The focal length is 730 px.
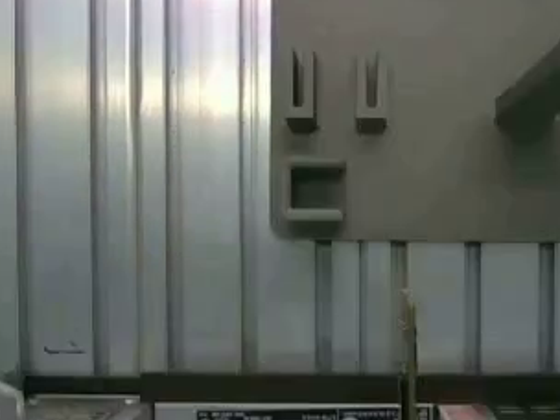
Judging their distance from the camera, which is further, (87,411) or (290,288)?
(290,288)

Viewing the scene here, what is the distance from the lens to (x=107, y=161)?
40.1cm

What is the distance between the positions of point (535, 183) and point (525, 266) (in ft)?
0.145

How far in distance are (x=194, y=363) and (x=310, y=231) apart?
0.094 m

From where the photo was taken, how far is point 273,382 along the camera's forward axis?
1.218ft

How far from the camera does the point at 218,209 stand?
39.4 centimetres

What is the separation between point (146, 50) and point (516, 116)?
19.6 centimetres

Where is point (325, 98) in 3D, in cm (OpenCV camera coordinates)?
(2.4, -5.8, 38.3)

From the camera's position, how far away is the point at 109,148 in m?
0.401

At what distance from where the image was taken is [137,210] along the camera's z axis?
1.312 ft

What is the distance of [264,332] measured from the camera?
389mm

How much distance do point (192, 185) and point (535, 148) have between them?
0.181 meters

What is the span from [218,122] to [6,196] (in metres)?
0.119

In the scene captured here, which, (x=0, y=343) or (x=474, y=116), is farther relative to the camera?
(x=0, y=343)

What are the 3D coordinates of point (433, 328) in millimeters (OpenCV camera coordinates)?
(82, 63, 379)

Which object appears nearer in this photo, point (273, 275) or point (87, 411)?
point (87, 411)

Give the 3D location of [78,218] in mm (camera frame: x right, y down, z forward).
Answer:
(-106, 5, 402)

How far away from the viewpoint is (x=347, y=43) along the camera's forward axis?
38.3cm

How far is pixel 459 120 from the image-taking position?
1.231 ft

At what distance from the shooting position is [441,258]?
380mm

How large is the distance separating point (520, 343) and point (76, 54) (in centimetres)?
28.1
